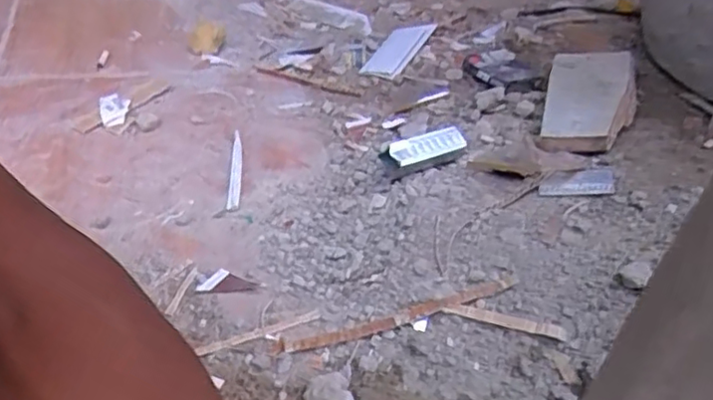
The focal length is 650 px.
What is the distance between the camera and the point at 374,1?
3.433ft

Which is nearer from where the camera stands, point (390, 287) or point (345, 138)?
point (390, 287)

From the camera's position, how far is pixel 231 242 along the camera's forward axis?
629 millimetres

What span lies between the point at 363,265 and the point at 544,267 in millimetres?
161

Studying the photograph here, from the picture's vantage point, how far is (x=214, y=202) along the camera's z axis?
0.662m

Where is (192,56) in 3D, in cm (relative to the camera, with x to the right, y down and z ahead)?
(-22.4, -19.6, 88.8)

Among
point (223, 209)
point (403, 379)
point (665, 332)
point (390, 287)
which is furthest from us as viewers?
point (223, 209)

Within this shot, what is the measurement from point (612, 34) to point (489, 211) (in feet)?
1.565

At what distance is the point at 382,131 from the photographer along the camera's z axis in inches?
30.97

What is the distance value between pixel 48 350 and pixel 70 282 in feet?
0.081

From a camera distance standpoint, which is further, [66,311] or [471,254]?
[471,254]

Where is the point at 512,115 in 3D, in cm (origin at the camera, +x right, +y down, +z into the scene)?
(18.5, -10.0, 78.5)

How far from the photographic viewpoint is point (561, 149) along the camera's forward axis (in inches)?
27.55

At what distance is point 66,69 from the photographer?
2.800 feet

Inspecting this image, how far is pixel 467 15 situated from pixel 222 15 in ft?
1.193

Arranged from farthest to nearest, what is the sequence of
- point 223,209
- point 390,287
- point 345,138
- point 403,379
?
point 345,138 → point 223,209 → point 390,287 → point 403,379

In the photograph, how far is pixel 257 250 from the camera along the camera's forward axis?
62.3 cm

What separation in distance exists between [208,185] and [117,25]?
0.380m

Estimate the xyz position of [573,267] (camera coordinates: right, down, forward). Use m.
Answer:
(0.191, 0.060, 0.574)

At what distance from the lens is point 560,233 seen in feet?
1.968

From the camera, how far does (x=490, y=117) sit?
780 mm

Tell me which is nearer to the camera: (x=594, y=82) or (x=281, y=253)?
(x=281, y=253)

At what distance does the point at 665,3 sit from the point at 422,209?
0.442m
